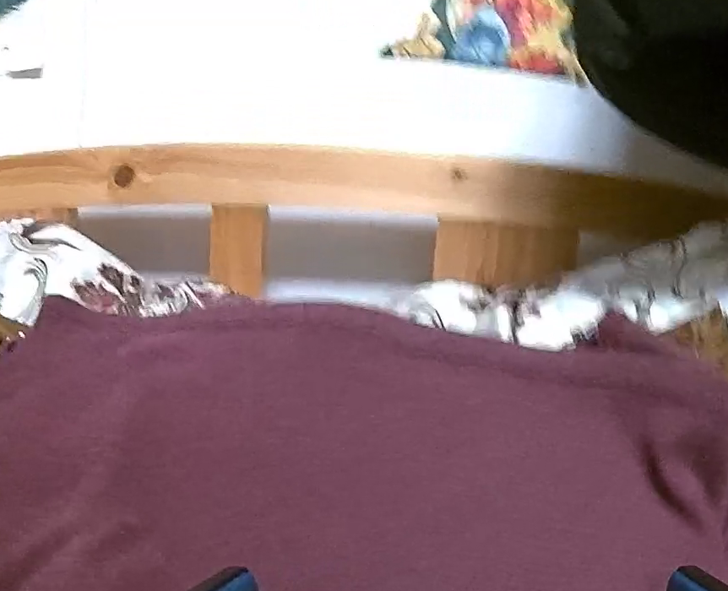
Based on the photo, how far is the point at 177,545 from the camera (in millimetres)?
207

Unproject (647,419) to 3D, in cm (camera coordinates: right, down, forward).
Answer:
(11.6, 4.8, 23.7)

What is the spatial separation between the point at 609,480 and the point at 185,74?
0.517 m

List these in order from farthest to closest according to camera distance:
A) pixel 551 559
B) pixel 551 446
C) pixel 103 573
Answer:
pixel 551 446, pixel 551 559, pixel 103 573

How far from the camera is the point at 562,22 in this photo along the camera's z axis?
53.4 cm

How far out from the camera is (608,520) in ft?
0.724

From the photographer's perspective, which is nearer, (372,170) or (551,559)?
(551,559)

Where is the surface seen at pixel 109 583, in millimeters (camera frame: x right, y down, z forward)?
(-91, 92, 187)

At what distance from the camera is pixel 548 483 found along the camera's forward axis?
242 millimetres

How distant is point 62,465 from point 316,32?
1.476 ft

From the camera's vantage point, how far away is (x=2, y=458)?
237 mm

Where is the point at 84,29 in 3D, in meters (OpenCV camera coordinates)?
(-0.289, -0.280, 0.561)

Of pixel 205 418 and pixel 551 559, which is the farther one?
pixel 205 418

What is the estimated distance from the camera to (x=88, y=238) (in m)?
0.531

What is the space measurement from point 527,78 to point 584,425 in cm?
38.7

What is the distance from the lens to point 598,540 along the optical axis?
213 millimetres

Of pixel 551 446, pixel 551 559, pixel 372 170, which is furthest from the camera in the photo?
pixel 372 170

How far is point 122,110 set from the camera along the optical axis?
575mm

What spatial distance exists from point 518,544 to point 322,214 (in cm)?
36.6

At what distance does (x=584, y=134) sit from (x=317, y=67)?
0.821 feet

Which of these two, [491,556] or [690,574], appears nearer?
[690,574]

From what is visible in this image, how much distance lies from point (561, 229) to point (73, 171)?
1.398 feet

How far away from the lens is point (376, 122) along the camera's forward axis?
56.2 centimetres
